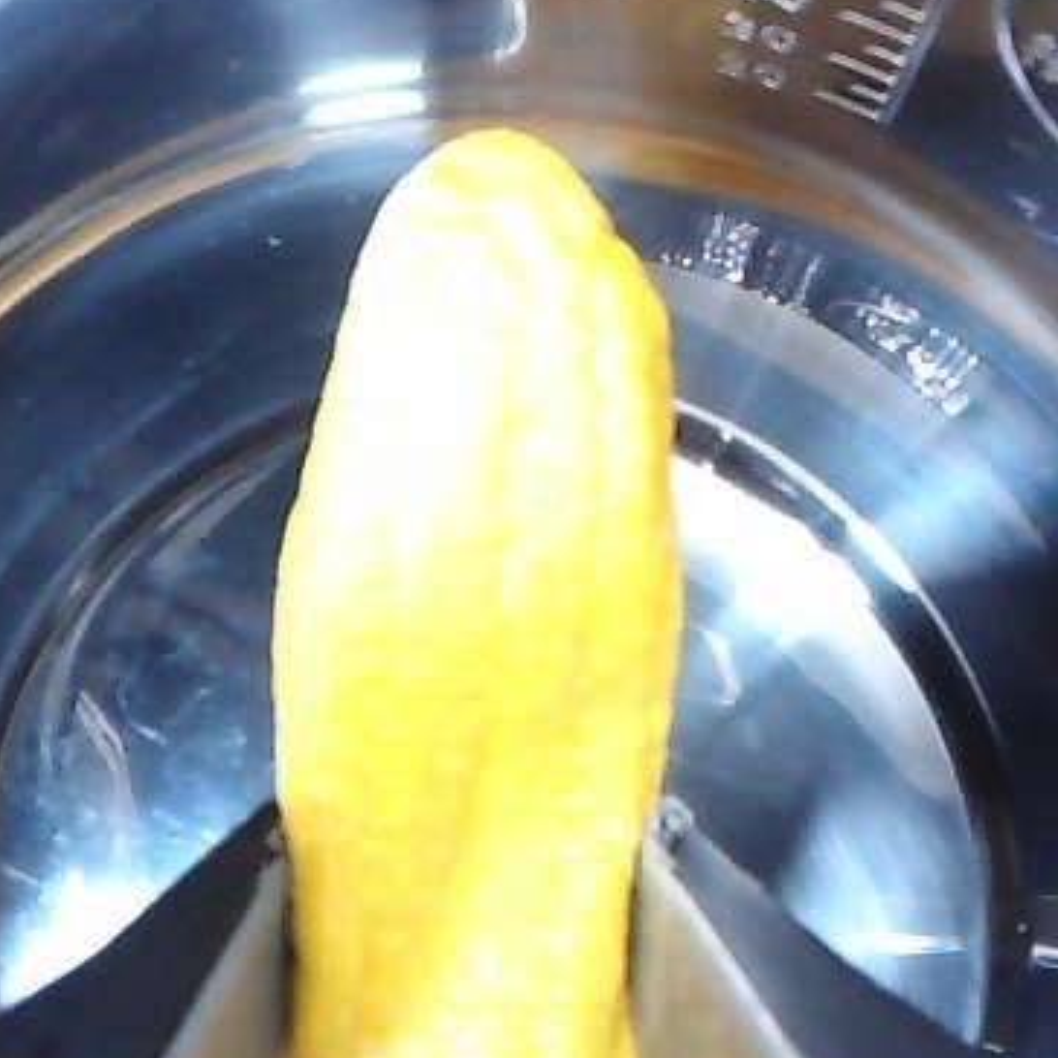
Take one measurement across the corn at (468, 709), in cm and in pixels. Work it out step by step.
Physical size: about 3.8 cm
Opposite edges: (274, 698), (669, 722)
Size in the image = sqrt((669 - 274)^2 + (722 - 698)^2) = 396 px
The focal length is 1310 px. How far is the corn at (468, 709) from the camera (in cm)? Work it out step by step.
Distance = focal length * physical size / size in the image = 1310 * 3.8 / 396 = 12.6 cm
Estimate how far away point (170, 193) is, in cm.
15.0
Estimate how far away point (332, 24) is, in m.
0.131
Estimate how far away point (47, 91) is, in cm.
13.2
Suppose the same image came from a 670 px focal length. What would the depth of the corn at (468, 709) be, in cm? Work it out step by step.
Distance = focal length * physical size / size in the image = 670 * 3.8 / 396 = 6.4 cm
